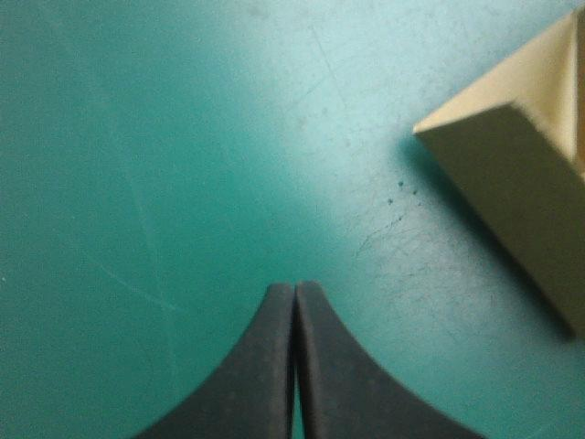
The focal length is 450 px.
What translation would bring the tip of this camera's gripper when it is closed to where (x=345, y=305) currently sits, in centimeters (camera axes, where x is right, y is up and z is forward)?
(3.4, -3.8, 16.9)

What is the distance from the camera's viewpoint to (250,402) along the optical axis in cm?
6.7

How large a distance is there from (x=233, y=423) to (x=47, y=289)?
28.0 centimetres

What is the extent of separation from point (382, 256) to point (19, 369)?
0.25 meters

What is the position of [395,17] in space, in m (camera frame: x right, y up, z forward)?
(0.068, 0.114, 0.289)

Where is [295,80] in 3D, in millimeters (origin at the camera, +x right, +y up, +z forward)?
(5, 74, 290)

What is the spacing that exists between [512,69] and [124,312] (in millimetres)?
285

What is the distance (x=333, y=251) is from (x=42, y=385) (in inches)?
8.21

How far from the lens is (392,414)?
62mm

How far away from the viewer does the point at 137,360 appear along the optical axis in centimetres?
29.5

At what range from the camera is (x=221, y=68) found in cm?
29.1

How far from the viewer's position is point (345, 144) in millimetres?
289

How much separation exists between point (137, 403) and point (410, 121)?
0.25 meters

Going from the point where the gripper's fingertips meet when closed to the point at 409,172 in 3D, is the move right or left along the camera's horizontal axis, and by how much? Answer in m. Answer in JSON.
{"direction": "right", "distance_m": 0.075}

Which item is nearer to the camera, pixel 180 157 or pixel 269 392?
pixel 269 392

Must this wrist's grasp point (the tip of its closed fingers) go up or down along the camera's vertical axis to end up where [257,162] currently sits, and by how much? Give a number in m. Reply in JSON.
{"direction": "up", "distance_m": 0.054}

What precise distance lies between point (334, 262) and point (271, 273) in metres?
0.04

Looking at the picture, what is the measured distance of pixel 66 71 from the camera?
11.61 inches

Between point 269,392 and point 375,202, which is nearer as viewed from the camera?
point 269,392

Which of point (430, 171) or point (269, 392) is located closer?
point (269, 392)

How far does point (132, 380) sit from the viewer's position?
29.5 centimetres

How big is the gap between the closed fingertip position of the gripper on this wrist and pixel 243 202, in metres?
0.18

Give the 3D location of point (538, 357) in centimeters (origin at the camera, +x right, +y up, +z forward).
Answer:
(15.6, -10.0, 28.5)

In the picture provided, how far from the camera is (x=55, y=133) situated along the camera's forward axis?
295mm

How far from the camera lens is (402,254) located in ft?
0.94
